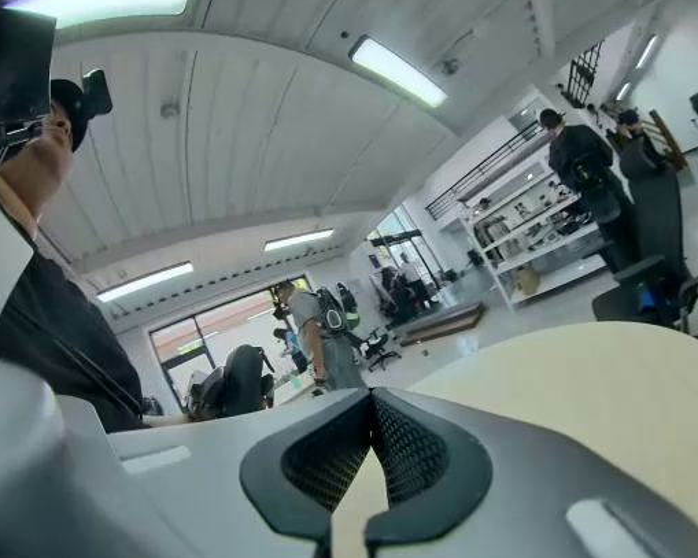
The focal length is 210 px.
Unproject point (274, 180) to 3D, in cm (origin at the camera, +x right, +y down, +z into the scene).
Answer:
(-88.8, -116.6, 228.9)

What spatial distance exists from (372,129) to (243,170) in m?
1.528

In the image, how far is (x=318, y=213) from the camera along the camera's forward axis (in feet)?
10.586

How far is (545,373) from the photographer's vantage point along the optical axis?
0.379 m

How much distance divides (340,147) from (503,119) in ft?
26.560

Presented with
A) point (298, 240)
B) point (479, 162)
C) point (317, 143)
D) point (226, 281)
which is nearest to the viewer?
point (317, 143)

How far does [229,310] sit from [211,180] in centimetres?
299.4

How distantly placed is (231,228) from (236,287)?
1959 millimetres

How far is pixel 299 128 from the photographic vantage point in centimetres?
175.7

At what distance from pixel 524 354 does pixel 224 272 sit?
4.267m

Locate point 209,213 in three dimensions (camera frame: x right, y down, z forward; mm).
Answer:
(-1641, -771, 2159)

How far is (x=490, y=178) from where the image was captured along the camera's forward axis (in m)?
2.352

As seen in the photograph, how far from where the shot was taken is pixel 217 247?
9.350 feet

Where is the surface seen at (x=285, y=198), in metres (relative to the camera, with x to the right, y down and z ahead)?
(-0.868, -1.100, 2.697)

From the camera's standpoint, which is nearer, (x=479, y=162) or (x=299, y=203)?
(x=299, y=203)

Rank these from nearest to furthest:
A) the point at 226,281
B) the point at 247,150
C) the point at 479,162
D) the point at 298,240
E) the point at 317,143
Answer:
the point at 247,150 → the point at 317,143 → the point at 298,240 → the point at 226,281 → the point at 479,162

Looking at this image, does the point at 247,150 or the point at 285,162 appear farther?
the point at 285,162

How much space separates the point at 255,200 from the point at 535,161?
9.153 metres

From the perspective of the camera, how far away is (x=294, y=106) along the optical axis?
1.504 metres

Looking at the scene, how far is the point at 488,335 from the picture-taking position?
234.1cm

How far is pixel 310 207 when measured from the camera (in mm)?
3176

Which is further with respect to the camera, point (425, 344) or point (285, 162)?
point (425, 344)

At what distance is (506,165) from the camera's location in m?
2.122
